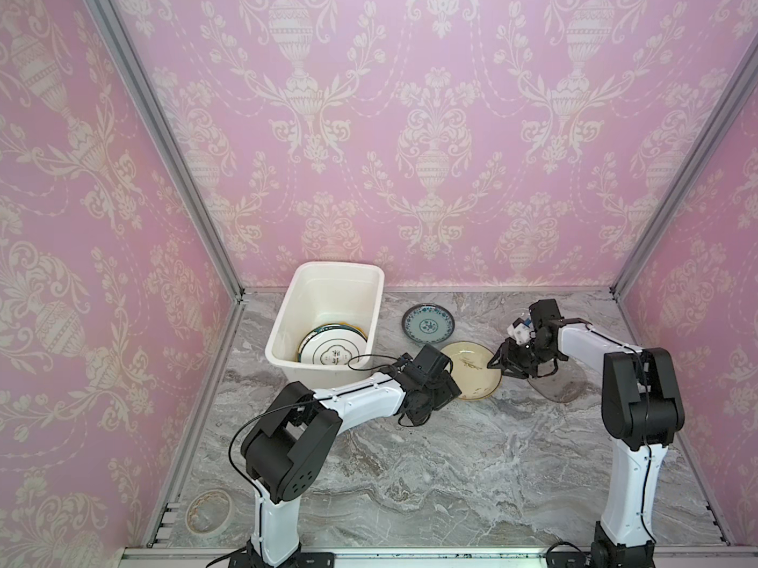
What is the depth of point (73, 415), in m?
0.672
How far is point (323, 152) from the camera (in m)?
0.937
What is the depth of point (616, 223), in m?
1.088
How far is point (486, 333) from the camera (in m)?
1.131
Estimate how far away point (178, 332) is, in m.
0.975
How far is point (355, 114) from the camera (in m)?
0.873
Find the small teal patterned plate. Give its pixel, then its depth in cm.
(424, 322), 115.1 cm
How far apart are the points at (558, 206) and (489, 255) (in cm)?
22.6
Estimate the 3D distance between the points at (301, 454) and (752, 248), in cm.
93.5
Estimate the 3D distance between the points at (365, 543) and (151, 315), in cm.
65.6
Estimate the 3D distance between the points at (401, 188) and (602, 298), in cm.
70.5
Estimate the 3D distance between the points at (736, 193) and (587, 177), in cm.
30.0
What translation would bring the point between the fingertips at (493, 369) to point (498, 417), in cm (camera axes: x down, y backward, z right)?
11.2, 5.2, 0.1
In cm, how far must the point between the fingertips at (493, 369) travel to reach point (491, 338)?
12.6
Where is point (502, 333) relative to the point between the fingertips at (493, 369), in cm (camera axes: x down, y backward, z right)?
-9.1, -10.4, 4.7
